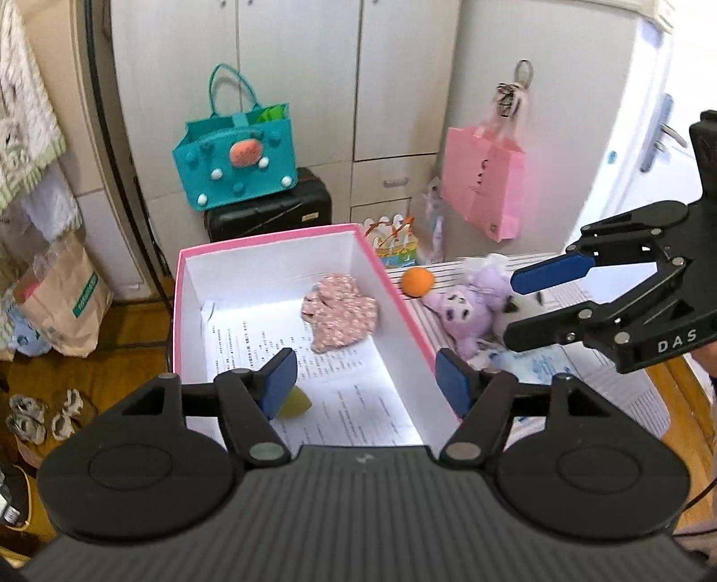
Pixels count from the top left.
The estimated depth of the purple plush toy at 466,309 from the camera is 39 cm.
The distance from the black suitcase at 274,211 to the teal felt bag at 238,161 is 17 cm.
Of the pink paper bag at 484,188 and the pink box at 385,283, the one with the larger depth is the pink paper bag.
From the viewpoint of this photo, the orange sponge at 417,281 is 44 cm away.
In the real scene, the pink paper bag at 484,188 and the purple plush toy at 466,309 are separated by 61 cm, point to point.
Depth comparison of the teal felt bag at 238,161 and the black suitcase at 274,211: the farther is the black suitcase.
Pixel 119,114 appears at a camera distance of 71 cm.
